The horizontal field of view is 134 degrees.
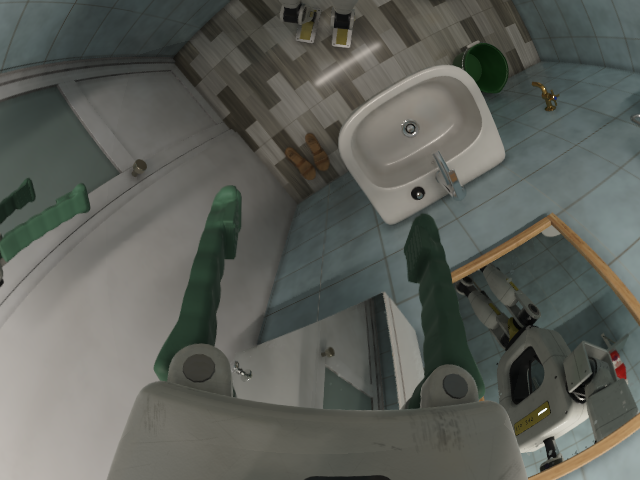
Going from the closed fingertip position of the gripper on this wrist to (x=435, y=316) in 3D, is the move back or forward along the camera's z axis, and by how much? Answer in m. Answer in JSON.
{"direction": "back", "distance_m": 0.069}

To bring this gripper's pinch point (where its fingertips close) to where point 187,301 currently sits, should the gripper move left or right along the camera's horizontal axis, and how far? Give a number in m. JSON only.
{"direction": "left", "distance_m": 0.051}

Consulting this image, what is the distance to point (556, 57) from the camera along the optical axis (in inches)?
37.09

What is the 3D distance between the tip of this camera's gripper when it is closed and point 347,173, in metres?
1.56

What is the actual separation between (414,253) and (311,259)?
3.172 feet

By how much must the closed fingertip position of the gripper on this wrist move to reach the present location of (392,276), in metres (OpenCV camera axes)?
(0.197, 0.114, 0.559)

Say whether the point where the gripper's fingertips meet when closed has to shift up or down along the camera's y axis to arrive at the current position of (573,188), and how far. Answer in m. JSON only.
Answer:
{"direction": "up", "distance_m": 0.121}

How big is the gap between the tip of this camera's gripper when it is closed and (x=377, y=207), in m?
0.73

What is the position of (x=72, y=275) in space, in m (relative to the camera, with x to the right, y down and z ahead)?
(-0.585, 0.084, 0.453)

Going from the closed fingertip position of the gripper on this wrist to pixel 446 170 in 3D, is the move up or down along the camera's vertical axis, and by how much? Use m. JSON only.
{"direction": "up", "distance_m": 0.182}

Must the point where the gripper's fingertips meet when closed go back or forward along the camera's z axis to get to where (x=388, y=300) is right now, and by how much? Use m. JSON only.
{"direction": "forward", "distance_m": 0.307}

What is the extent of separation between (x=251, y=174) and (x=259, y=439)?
1547 millimetres

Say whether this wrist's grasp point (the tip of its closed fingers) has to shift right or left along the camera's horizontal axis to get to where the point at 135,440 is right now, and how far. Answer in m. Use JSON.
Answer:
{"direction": "left", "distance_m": 0.042}

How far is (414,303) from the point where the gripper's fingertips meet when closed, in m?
0.52

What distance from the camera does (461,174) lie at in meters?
0.79

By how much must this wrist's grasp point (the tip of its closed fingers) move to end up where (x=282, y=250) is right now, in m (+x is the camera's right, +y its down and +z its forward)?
(-0.195, 0.066, 1.199)

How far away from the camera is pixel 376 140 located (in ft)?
2.92

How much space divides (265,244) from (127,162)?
28.25 inches

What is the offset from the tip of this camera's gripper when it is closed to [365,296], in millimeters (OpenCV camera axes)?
(123, 171, 569)

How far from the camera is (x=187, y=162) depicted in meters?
1.04
